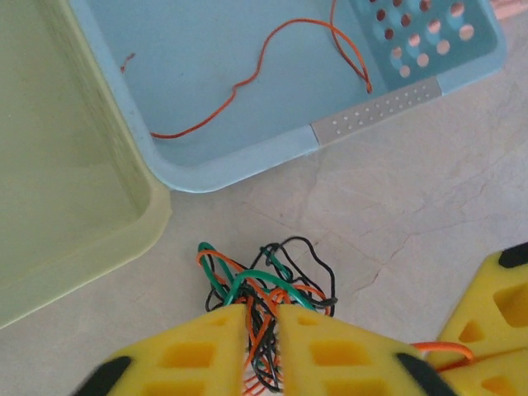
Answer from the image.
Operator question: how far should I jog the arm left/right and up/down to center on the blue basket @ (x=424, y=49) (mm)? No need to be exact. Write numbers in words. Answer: Right one hundred eleven millimetres, then up sixty-eight millimetres
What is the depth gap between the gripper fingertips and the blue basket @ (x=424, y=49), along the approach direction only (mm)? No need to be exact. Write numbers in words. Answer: One hundred seventy-one millimetres
